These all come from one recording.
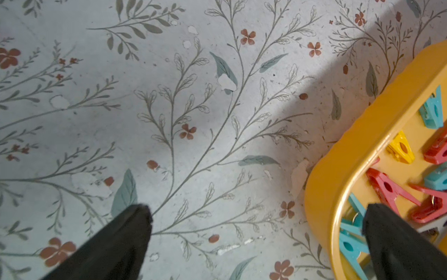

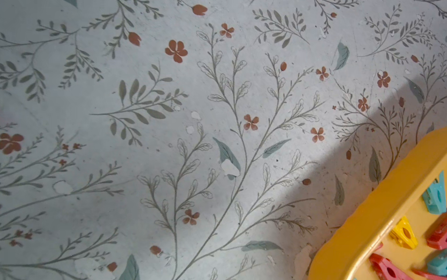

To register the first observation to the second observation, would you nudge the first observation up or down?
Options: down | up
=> down
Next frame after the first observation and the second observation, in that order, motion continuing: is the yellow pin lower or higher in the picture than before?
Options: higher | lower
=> lower
